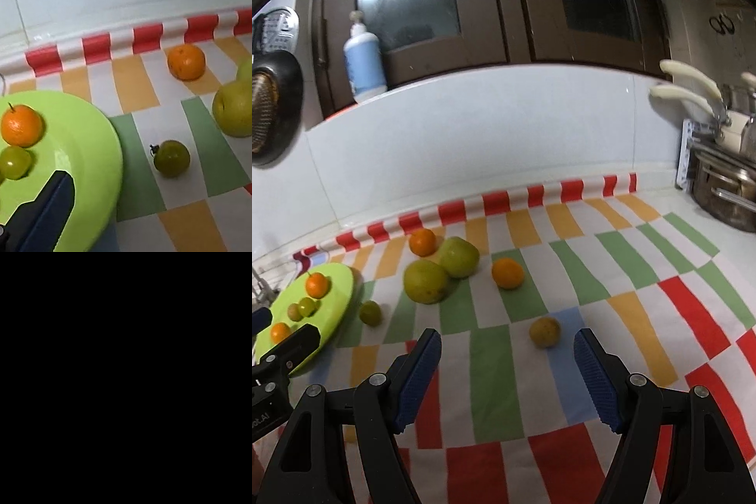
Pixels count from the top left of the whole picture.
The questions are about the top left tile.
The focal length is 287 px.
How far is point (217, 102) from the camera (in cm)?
24.2
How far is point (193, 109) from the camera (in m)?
0.283
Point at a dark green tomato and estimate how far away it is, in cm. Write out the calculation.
Location: (171, 158)
Edges: (153, 164), (189, 153)
Size in the image = √((189 - 153)² + (164 - 153)²) = 38 px
Actual size ≈ 2.8 cm
Depth = focal length × actual size / size in the image = 287 × 2.8 / 38 = 21.1 cm
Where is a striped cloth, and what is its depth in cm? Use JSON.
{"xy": [202, 249], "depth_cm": 17.2}
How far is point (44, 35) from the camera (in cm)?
34.0
